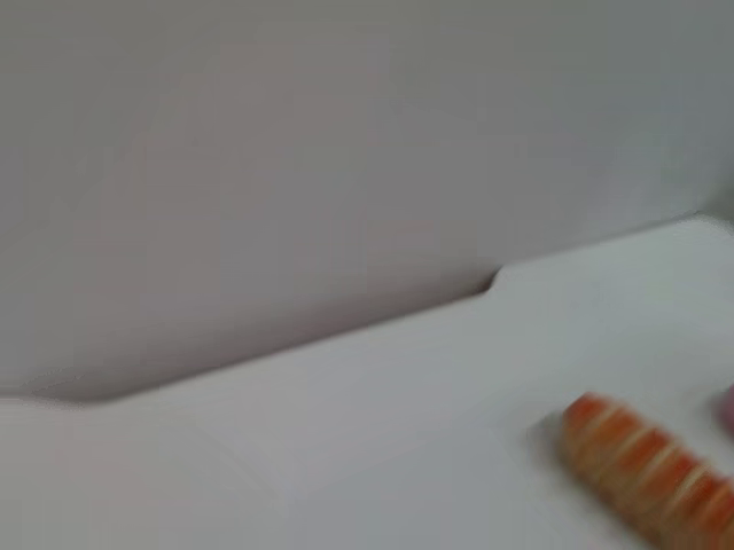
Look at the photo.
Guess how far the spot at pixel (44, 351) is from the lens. 35.7 cm
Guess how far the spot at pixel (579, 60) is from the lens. 48.4 cm
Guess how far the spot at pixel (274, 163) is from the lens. 37.2 cm
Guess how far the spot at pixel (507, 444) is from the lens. 40.9 cm
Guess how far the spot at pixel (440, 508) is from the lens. 36.0 cm
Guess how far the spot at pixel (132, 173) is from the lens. 32.5 cm
